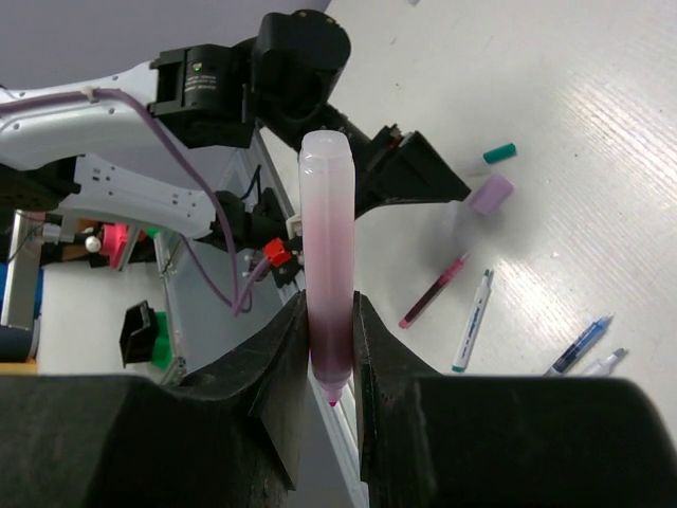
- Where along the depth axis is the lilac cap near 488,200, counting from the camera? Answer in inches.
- I'd say 17 in.
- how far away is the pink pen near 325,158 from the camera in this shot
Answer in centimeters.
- About 11 cm.
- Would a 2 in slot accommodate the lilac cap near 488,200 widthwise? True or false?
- true
